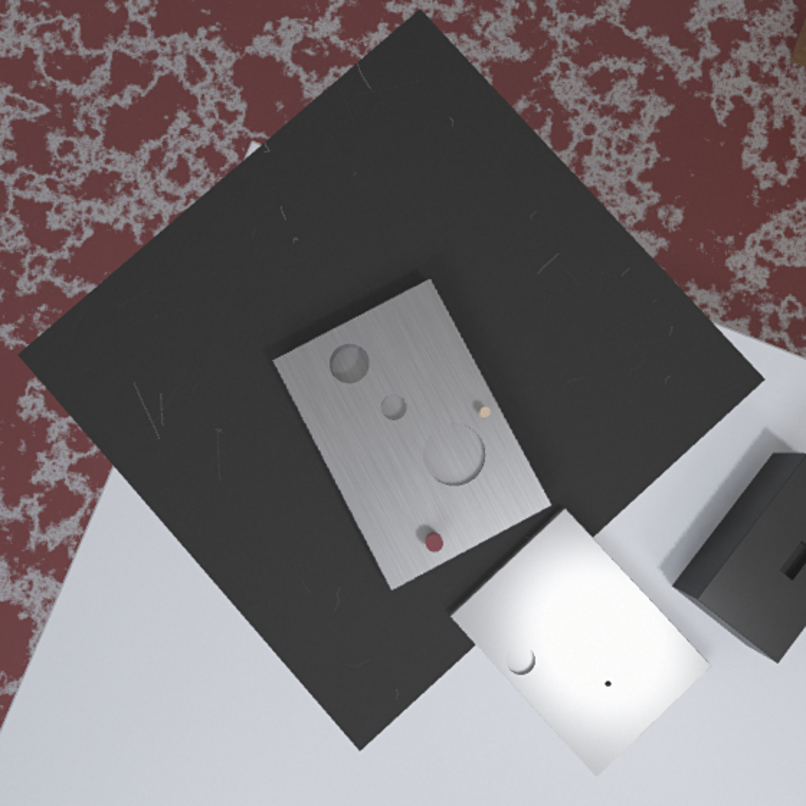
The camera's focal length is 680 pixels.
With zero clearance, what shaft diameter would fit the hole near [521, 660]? about 20mm
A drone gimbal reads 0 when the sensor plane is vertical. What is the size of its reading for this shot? about 86 degrees
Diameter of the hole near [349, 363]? about 27mm
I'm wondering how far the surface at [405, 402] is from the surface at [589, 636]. about 201mm
